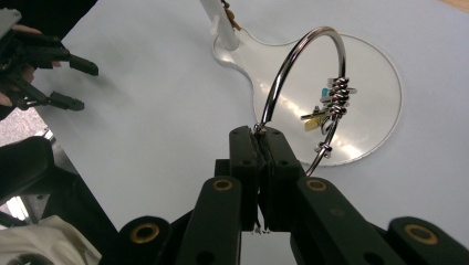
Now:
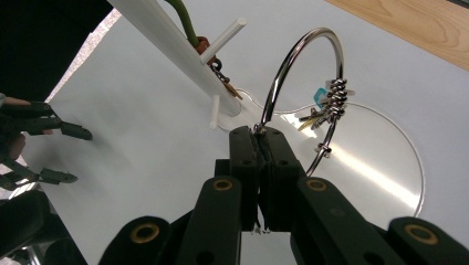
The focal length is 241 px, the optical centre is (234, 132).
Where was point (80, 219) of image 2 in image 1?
[83, 152]
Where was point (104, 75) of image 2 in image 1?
[109, 22]
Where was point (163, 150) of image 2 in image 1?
[164, 87]
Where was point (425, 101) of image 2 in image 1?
[407, 31]
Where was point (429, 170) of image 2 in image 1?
[408, 91]
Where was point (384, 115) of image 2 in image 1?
[369, 43]
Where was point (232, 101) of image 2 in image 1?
[232, 32]
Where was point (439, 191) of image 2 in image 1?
[416, 108]
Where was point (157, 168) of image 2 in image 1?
[158, 103]
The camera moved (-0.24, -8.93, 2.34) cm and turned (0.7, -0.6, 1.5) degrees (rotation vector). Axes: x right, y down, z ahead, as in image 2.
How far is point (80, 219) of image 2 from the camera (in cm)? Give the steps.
Same point in image 1: (83, 152)
Lens distortion: small
With the camera's turn undone = (83, 152) rotated by (-0.7, 0.6, -1.5) degrees = (87, 159)
Shift in y = 159 - 219 = -60 px
Pixels from centre = 159 - 132 = 27 px
Depth = (focal length · move down - pixels from centre · move ahead) / shift = (241 · (-8.93) - 27 · 2.34) / (-60) = (-2152.13 - 63.18) / (-60) = -2215.31 / (-60) = 36.9 cm
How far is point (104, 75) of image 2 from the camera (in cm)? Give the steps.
Same point in image 1: (109, 22)
Lens distortion: small
With the camera's turn undone = (109, 22) rotated by (-0.7, 0.6, -1.5) degrees = (110, 29)
Shift in y = 29 - 75 = -46 px
Pixels from centre = 29 - 132 = -103 px
Depth = (focal length · move down - pixels from centre · move ahead) / shift = (241 · (-8.93) - (-103) · 2.34) / (-46) = (-2152.13 - (-241.02)) / (-46) = -1911.11 / (-46) = 41.5 cm
